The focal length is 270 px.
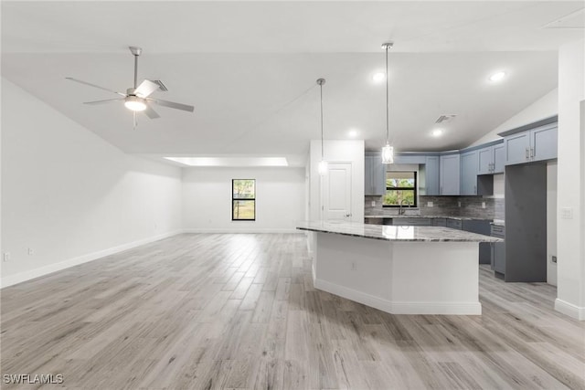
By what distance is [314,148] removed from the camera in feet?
19.7

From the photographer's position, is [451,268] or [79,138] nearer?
[451,268]

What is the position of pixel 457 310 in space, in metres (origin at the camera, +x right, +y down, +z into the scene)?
(1.82, 1.28, 2.99)

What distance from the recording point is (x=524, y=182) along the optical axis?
4.09 meters

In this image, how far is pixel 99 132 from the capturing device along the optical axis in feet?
18.6

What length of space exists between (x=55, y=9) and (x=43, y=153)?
130 inches

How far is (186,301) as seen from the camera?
132 inches

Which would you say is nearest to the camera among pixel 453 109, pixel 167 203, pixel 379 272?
pixel 379 272

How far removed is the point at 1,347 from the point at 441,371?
11.9ft

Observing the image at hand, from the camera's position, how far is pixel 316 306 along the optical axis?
3.19 meters

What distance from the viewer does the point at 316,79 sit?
407 cm

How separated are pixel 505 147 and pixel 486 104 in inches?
38.5

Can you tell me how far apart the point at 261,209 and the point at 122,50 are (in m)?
7.24

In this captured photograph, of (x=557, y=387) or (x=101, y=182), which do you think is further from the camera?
(x=101, y=182)

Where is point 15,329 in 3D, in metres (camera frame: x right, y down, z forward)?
(-2.74, 1.33, 2.67)

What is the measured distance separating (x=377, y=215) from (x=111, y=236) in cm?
631

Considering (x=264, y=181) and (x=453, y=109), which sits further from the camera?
(x=264, y=181)

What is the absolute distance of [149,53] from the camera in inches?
124

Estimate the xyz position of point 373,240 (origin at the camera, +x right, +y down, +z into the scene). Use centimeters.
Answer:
(95, 54, 318)

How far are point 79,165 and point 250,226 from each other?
5548 millimetres

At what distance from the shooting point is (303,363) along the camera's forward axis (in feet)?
6.91

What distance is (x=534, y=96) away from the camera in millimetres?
4484

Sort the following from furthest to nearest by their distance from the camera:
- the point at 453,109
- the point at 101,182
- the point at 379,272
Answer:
the point at 101,182 > the point at 453,109 > the point at 379,272
